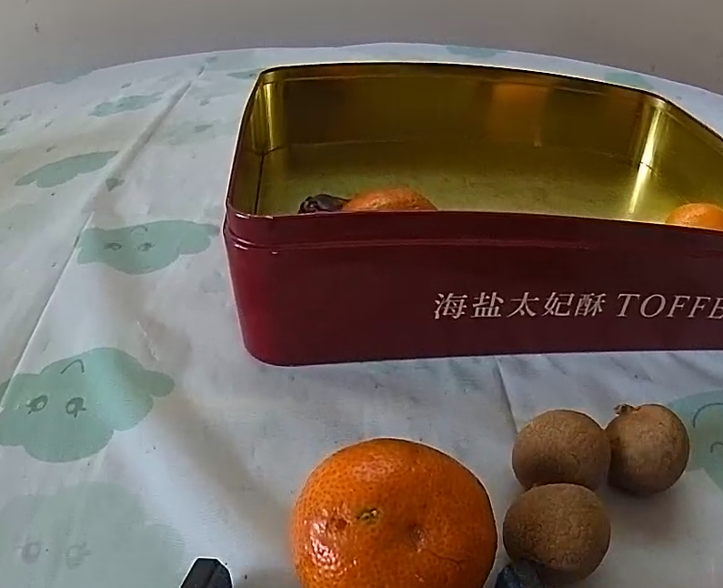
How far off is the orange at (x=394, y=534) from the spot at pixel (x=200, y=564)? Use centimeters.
4.3

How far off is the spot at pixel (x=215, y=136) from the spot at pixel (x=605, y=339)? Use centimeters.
26.0

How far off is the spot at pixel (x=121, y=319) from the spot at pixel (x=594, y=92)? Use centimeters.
28.2

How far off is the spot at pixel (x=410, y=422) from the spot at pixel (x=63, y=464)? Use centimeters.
10.3

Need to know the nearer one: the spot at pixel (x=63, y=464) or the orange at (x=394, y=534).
orange at (x=394, y=534)

